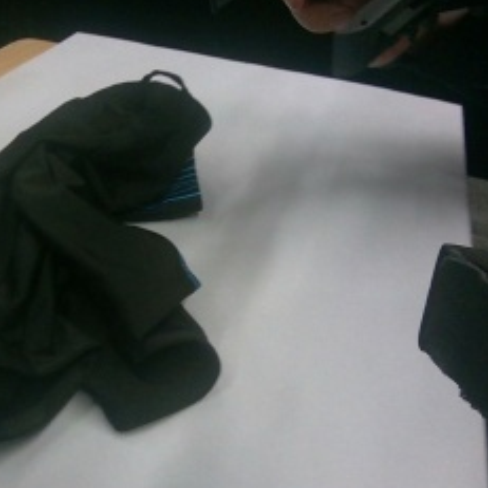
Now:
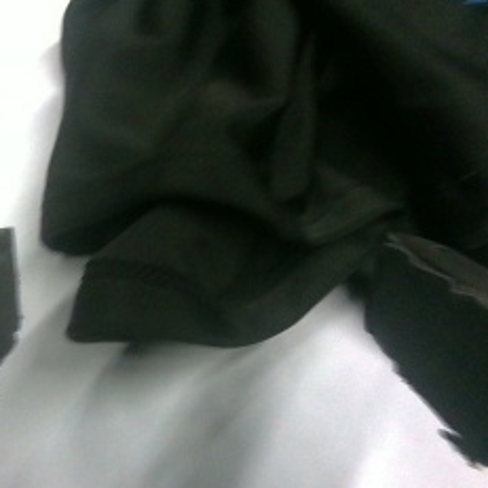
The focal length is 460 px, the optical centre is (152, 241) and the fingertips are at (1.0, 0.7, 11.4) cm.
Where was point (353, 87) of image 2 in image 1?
[74, 279]
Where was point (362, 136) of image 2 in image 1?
[84, 304]
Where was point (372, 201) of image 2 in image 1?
[82, 343]
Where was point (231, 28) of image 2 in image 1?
[7, 257]
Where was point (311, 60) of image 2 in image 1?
[49, 268]
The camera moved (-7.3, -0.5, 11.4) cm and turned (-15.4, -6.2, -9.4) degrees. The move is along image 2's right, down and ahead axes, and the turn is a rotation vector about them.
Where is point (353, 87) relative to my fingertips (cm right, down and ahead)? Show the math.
In image 1: (74, 279)
Lens distortion: small
With the camera's turn undone = (74, 279) rotated by (15.4, 6.2, 9.4) degrees = (129, 146)
Disparity in x = 129 - 353 = -224 px
Pixels from centre = 129 - 152 = -23 px
Depth = (focal length × move right - pixels from centre × move ahead) / disparity = (460 × (-7.3) - (-23) × 11.4) / (-224) = (-3358 - (-262.2)) / (-224) = -3095.8 / (-224) = 13.8 cm
Right of the camera = (x - centre x) × depth / focal length = (353 - 152) × 13.8 / 460 = 6.0 cm
Down from the camera = (y - centre y) × depth / focal length = (87 - 241) × 13.8 / 460 = -4.6 cm
From the fingertips = (right, down, depth) - fingertips = (6.0, -4.6, 13.8) - (1.0, 0.7, 11.4) = (5.0, -5.3, 2.4) cm
Between the fingers? no
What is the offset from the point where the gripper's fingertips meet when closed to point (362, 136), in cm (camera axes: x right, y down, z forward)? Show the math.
In image 1: (84, 304)
Lens distortion: small
With the camera's turn undone = (84, 304) rotated by (15.4, 6.2, 9.4) degrees = (135, 172)
Disparity in x = 135 - 362 = -227 px
Pixels from centre = 135 - 152 = -17 px
Depth = (focal length × move right - pixels from centre × move ahead) / disparity = (460 × (-7.3) - (-17) × 11.4) / (-227) = (-3358 - (-193.8)) / (-227) = -3164.2 / (-227) = 13.9 cm
Right of the camera = (x - centre x) × depth / focal length = (362 - 152) × 13.9 / 460 = 6.3 cm
Down from the camera = (y - centre y) × depth / focal length = (136 - 241) × 13.9 / 460 = -3.2 cm
From the fingertips = (right, down, depth) - fingertips = (6.3, -3.2, 13.9) - (1.0, 0.7, 11.4) = (5.3, -3.9, 2.5) cm
Between the fingers? no
